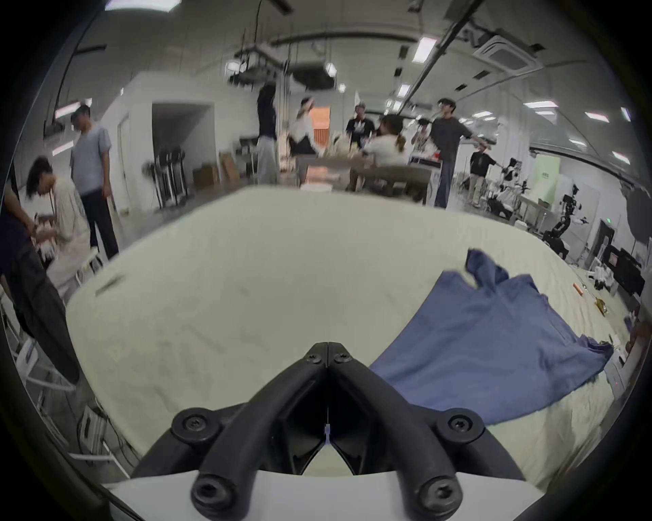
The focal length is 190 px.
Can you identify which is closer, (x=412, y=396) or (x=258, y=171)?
(x=412, y=396)

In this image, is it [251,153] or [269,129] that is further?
[251,153]

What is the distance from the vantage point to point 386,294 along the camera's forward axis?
0.338 meters

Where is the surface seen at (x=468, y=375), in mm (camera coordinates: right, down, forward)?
(202, 163, 192)

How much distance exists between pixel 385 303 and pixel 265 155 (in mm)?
2411

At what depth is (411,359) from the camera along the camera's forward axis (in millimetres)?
225

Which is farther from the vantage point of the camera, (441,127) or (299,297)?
(441,127)

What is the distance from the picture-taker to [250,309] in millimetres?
291

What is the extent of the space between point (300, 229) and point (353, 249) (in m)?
0.181

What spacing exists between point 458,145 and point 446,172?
1.552ft

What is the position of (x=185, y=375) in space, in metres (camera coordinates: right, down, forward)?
(-0.184, 0.151, 0.177)

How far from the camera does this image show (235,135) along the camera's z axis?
4592 mm

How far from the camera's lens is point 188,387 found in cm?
16.5

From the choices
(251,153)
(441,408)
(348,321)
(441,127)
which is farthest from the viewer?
(251,153)

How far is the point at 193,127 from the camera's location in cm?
375.0

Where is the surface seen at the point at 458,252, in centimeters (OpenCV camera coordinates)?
(39.5, -2.6, 48.8)

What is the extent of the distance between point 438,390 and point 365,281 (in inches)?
9.25

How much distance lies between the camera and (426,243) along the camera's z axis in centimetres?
52.2

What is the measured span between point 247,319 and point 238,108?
6719 mm

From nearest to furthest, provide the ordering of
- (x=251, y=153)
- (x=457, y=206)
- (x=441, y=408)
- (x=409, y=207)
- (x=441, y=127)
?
1. (x=441, y=408)
2. (x=409, y=207)
3. (x=441, y=127)
4. (x=457, y=206)
5. (x=251, y=153)

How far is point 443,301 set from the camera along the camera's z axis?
0.321 m

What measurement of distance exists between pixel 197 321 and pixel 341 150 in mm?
1972

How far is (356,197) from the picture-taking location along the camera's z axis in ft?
3.098
